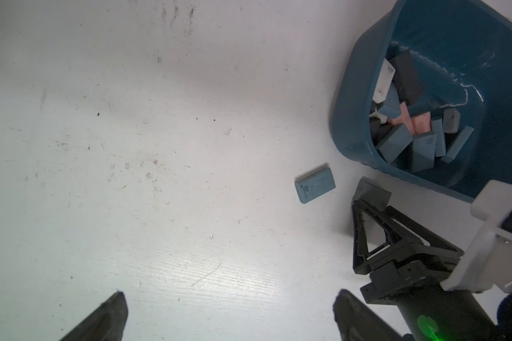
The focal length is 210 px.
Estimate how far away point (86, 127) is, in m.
0.200
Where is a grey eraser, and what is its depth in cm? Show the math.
Location: (451, 122)
Edges: (450, 133), (452, 108)
Size in the image = √((452 - 450)² + (133 - 108)²) = 25 px
True size ≈ 2.9 cm
Depth = focal length · true size / size in the image = 210 · 2.9 / 25 = 24.4 cm
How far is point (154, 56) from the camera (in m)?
0.204
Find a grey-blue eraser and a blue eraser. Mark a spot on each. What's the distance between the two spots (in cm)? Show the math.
Grey-blue eraser: pixel (318, 183), depth ≈ 24.6 cm
Blue eraser: pixel (424, 141), depth ≈ 25.0 cm
Offset in the image plane ≈ 13.7 cm
Depth offset = 25.0 - 24.6 = 0.4 cm
Distance = √(offset in the image plane² + depth offset²) = √(13.7² + 0.4²) = 13.7 cm
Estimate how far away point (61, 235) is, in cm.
20.7
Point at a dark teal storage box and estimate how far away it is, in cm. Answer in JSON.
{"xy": [474, 54], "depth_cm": 23.6}
